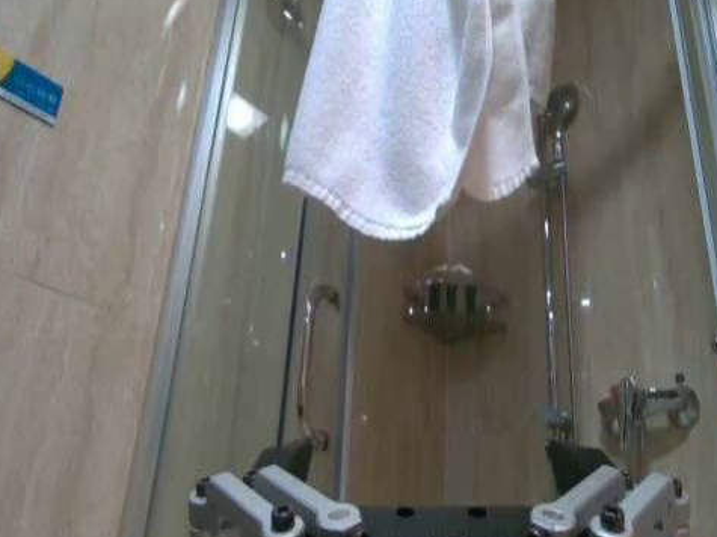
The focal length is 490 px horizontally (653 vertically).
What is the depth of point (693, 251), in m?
1.149
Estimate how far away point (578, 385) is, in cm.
127.8
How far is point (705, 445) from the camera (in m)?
1.044
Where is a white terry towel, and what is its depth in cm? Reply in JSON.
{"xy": [427, 67], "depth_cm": 58.0}
